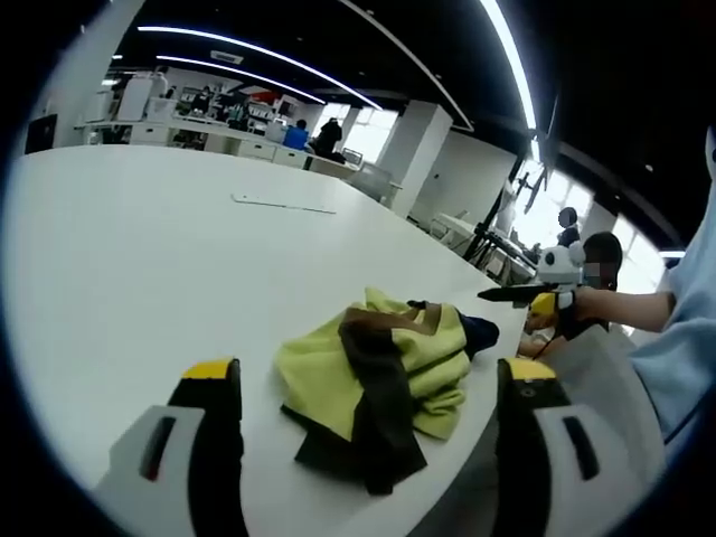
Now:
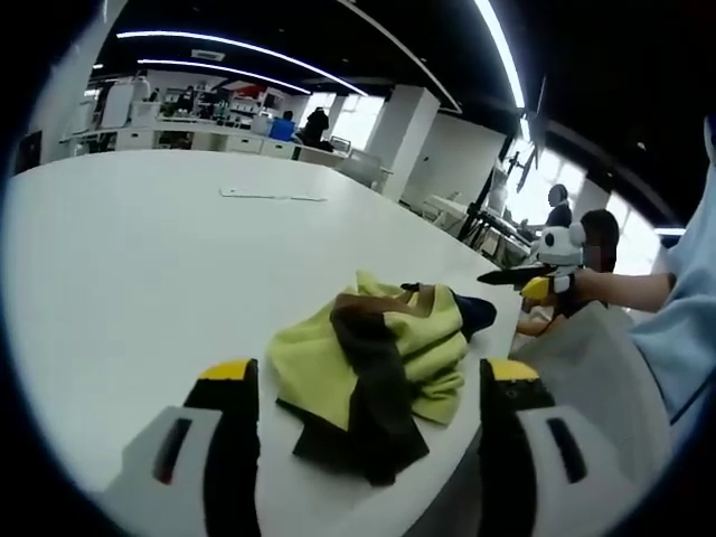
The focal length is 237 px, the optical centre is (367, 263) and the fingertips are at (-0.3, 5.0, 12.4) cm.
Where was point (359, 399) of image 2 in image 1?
[364, 411]
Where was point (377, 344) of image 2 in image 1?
[383, 358]
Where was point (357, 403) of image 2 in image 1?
[362, 415]
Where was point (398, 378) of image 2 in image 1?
[403, 393]
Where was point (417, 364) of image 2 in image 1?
[421, 380]
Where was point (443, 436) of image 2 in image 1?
[441, 451]
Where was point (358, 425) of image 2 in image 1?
[362, 436]
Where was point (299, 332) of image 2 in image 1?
[307, 344]
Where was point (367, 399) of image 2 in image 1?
[372, 412]
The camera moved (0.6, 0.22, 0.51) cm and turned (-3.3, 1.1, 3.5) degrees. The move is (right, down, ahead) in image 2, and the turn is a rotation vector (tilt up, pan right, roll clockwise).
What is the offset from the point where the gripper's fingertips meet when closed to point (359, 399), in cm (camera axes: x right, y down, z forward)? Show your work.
Same point in image 1: (364, 411)
Lens distortion: too large to triangulate
Depth ≈ 13.9 cm
Right of the camera ≈ -0.5 cm
Down from the camera ≈ 9.1 cm
From the fingertips = (right, down, depth) - fingertips = (-0.5, 9.1, 13.9) - (-0.3, 5.0, 12.4) = (-0.2, 4.1, 1.5) cm
Between the fingers? no
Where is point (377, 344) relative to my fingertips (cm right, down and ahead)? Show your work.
Same point in image 1: (383, 358)
Lens distortion: small
Without the rotation = (383, 358) rotated by (3.3, -1.1, -3.5) degrees = (383, 341)
Shift in x = 383 - 377 = 6 px, too small to triangulate
Depth ≈ 17.5 cm
Right of the camera ≈ 0.8 cm
Down from the camera ≈ 6.2 cm
From the fingertips = (right, down, depth) - fingertips = (0.8, 6.2, 17.5) - (-0.3, 5.0, 12.4) = (1.1, 1.2, 5.1) cm
Between the fingers? no
